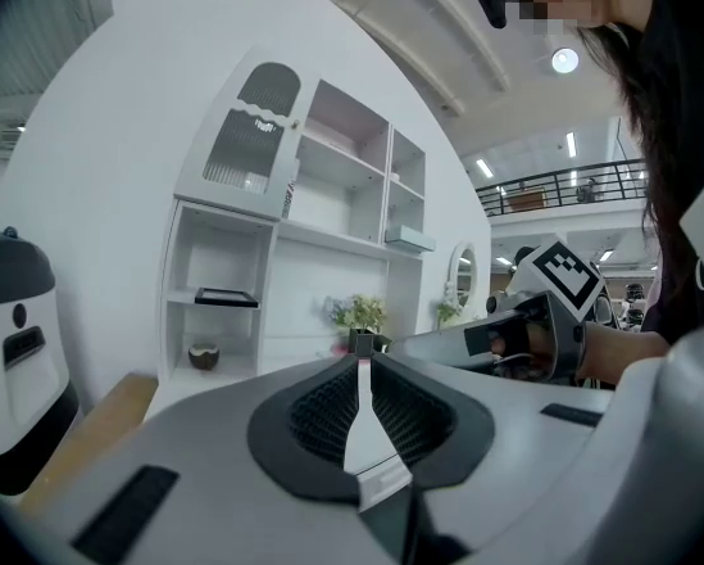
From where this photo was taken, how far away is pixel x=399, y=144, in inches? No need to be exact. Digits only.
34
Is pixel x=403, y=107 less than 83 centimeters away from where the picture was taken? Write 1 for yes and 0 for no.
0
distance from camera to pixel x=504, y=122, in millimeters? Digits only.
3014
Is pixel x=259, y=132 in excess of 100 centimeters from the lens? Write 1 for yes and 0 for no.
0
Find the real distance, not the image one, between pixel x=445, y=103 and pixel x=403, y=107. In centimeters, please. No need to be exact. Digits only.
459
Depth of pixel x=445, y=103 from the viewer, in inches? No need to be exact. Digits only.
141
